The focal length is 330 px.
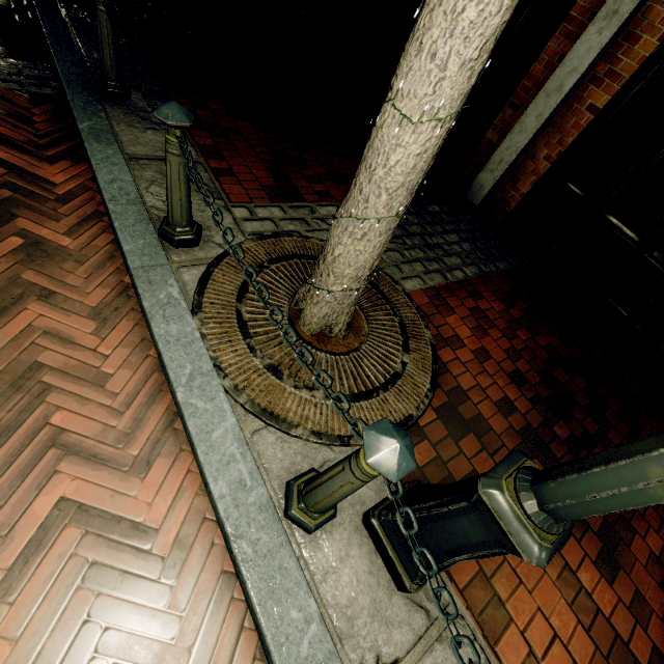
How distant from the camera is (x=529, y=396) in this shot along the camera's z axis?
9.33ft

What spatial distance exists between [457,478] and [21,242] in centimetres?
313

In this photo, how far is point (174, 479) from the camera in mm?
1652

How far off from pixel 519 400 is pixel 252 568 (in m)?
2.36

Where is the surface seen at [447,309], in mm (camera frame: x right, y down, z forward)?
(1099, -212, 3154)

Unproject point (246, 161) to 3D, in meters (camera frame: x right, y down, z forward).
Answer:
(-0.87, -1.74, 3.39)

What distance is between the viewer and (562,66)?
12.5 feet

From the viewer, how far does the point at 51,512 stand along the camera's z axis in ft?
4.67

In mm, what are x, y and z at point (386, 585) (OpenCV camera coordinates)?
(261, 1218, 1594)

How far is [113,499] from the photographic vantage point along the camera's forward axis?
4.99ft

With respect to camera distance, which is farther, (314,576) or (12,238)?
(12,238)

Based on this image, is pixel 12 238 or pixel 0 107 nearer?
pixel 12 238

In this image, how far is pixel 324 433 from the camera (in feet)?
6.31

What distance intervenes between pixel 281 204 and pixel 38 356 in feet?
7.18

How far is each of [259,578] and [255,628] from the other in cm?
23

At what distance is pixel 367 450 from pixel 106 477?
1.30m

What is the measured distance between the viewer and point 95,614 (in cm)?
130

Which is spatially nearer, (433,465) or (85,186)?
(433,465)

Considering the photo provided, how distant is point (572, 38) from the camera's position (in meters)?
3.82

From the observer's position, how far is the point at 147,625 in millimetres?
1334

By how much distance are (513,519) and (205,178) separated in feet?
10.5

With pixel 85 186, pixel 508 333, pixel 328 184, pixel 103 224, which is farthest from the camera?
pixel 328 184

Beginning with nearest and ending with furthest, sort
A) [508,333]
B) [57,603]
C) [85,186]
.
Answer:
1. [57,603]
2. [85,186]
3. [508,333]
